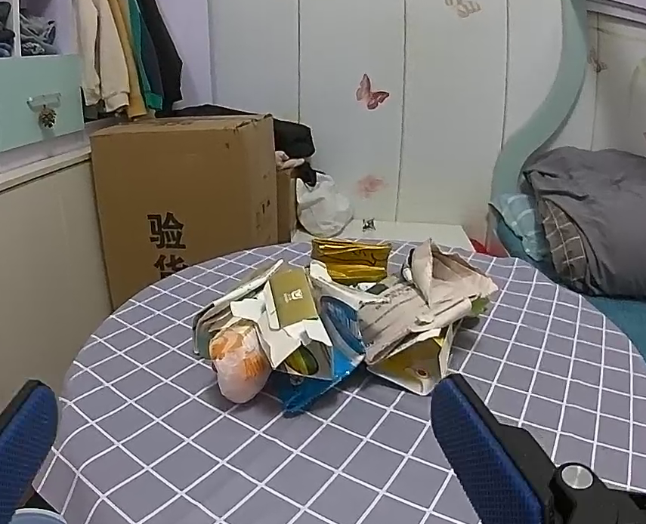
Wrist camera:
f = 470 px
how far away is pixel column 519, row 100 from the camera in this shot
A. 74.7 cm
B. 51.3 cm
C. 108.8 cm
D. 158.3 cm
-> D. 158.3 cm
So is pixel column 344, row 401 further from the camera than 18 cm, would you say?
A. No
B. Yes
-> B. Yes
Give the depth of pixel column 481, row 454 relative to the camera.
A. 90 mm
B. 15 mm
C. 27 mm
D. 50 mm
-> A. 90 mm
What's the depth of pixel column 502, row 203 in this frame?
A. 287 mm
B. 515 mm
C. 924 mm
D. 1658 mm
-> D. 1658 mm
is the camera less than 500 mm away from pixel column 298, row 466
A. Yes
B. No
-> A. Yes
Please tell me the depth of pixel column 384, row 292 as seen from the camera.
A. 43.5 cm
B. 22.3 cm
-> A. 43.5 cm
